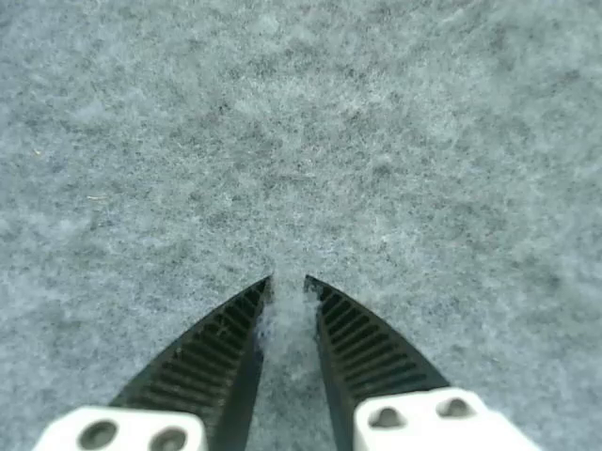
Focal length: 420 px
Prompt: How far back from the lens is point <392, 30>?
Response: around 5.2 inches

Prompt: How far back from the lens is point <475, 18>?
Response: around 5.1 inches

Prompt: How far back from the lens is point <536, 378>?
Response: around 4.8 inches

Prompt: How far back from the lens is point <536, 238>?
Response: around 4.9 inches

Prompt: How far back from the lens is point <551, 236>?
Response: around 4.9 inches

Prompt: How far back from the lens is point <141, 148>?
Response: around 5.4 inches

